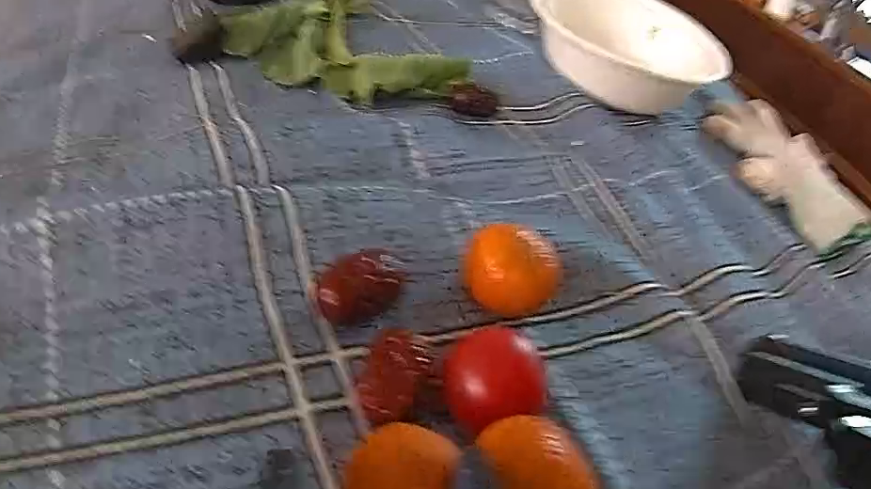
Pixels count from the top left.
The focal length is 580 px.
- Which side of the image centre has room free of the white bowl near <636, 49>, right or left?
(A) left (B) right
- (A)
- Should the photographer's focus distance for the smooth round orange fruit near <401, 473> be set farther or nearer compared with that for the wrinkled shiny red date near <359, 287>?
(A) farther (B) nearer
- (B)
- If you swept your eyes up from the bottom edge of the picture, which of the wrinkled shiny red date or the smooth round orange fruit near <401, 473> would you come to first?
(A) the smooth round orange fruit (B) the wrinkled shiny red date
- (A)
